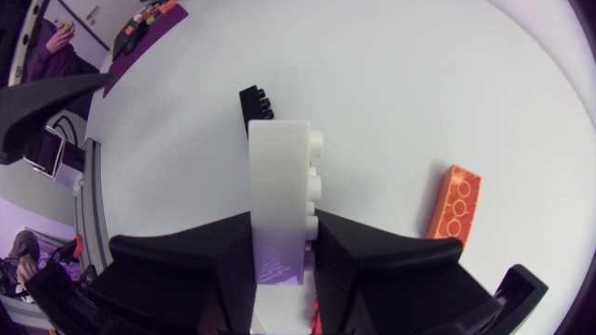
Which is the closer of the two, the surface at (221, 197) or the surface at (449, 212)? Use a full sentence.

Out of the surface at (221, 197) and the surface at (449, 212), closest to the camera is the surface at (449, 212).

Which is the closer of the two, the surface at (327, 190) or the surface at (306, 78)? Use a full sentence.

Out of the surface at (327, 190) and the surface at (306, 78), closest to the camera is the surface at (327, 190).

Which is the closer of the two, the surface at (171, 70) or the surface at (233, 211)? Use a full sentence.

Out of the surface at (171, 70) and the surface at (233, 211), closest to the camera is the surface at (233, 211).

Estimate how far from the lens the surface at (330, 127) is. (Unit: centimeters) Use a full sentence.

The surface at (330, 127) appears at a camera distance of 19 centimetres.

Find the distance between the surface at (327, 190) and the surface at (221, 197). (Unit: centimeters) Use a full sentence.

As the crow flies, the surface at (327, 190) to the surface at (221, 197) is 10 centimetres.

